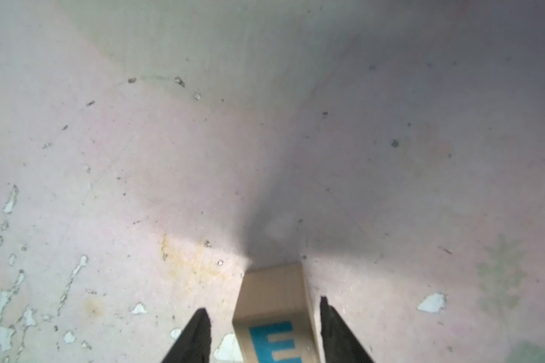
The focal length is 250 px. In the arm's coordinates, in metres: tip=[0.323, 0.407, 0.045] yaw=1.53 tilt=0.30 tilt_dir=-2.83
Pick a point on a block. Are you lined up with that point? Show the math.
Block: pixel (274, 321)
Going straight down, the gripper lands at: (270, 316)
Gap right in the picture ~ 0.002 m
Gap up in the picture ~ 0.001 m
Picture right, in the arm's axes = (cos(yaw), sin(yaw)) = (cos(1.53), sin(1.53)) = (0.041, 0.999)
Picture up, in the arm's axes = (-sin(yaw), cos(yaw)) = (-0.999, 0.041)
Move = gap right * picture right + gap up * picture up = 0.002 * (0.041, 0.999) + 0.001 * (-0.999, 0.041) = (-0.001, 0.002) m
Goal = tip + move = (0.323, 0.407) + (-0.001, 0.002) = (0.322, 0.409) m
Distance to move = sqrt((-0.001)**2 + 0.002**2) = 0.002 m
Lined up (within 0.02 m)? 0.002 < 0.02, so yes
